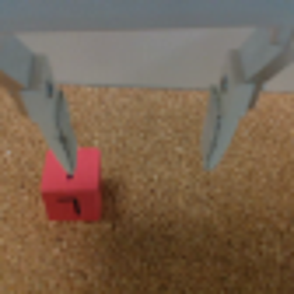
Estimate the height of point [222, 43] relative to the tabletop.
Its height is 44 millimetres.
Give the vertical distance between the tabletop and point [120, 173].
Its height is 0 millimetres.
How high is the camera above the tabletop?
The camera is at 220 millimetres.
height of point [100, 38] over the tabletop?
Its height is 43 millimetres.
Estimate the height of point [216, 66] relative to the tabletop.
It's 24 millimetres up.
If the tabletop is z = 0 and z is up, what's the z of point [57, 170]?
It's 35 millimetres up.
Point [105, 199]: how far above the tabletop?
Its height is 0 millimetres.
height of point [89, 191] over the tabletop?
It's 32 millimetres up.
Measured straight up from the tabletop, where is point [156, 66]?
It's 19 millimetres up.
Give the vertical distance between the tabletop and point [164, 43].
Its height is 42 millimetres.
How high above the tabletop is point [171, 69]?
Its height is 17 millimetres.
